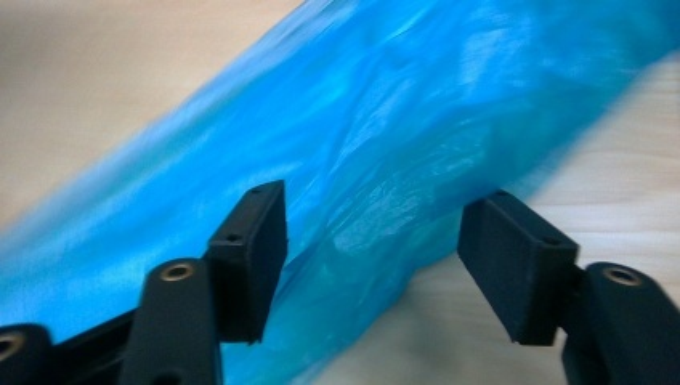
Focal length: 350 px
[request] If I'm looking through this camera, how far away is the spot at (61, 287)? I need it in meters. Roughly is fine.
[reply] 0.17 m.
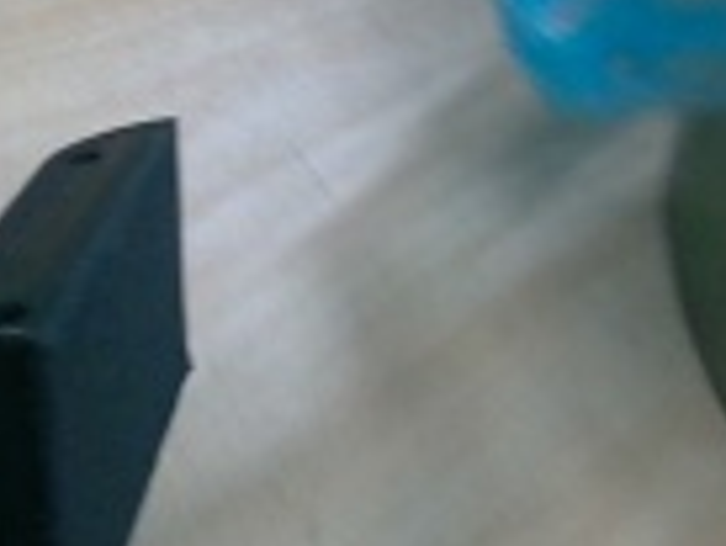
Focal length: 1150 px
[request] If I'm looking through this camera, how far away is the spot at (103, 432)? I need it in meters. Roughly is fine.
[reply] 0.08 m.
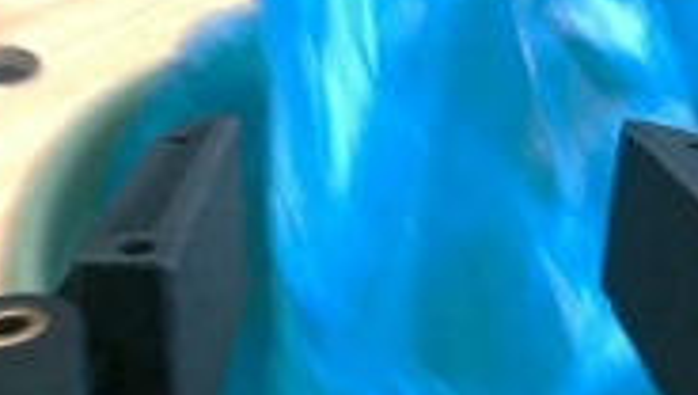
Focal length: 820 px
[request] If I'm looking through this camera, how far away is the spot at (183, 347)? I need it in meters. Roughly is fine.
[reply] 0.08 m.
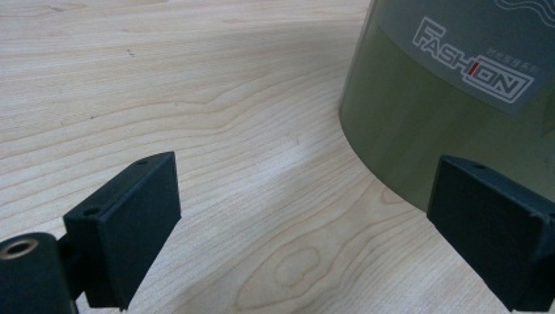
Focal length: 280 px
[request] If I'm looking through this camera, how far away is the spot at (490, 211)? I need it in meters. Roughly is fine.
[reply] 0.07 m.
